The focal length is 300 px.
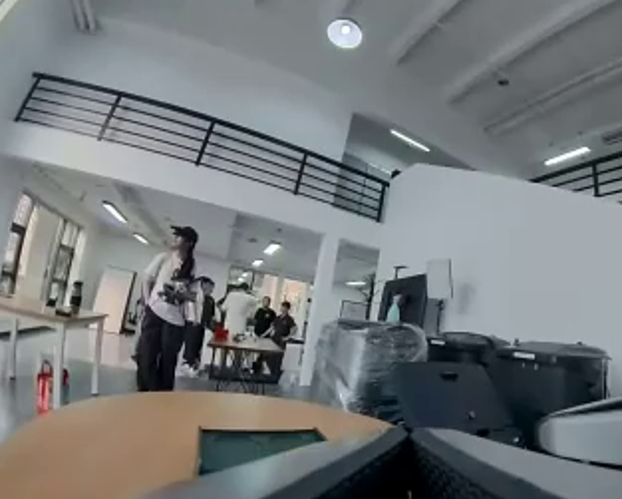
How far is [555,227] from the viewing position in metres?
1.955

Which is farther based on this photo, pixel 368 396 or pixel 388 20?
pixel 388 20

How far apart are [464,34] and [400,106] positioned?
1.872 meters

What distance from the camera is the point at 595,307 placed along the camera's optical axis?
4.823 ft

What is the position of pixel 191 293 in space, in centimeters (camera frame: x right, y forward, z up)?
(-107.3, 275.1, -36.9)

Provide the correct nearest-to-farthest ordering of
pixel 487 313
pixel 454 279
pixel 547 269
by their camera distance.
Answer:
pixel 547 269
pixel 487 313
pixel 454 279

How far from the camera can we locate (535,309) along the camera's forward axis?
6.440ft

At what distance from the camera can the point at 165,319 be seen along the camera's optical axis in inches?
104.76

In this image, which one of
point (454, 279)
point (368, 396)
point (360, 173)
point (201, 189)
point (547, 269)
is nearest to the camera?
point (368, 396)

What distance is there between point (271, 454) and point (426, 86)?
23.975ft

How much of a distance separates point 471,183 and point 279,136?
3225 mm

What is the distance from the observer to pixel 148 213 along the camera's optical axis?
5.863 metres

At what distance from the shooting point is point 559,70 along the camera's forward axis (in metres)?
4.056

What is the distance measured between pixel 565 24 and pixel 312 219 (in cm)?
532.5

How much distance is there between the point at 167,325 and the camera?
267.7cm

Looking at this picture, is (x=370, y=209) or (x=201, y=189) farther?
(x=370, y=209)

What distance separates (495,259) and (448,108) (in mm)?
5168

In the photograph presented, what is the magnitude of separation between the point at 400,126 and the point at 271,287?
5301 millimetres

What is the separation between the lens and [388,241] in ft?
15.696

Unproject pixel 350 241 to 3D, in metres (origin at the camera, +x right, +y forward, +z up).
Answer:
(0.649, 5.037, 0.139)

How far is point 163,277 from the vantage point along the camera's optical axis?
272.7cm

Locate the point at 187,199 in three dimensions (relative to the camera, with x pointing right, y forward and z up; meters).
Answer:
(-1.795, 4.516, 0.723)
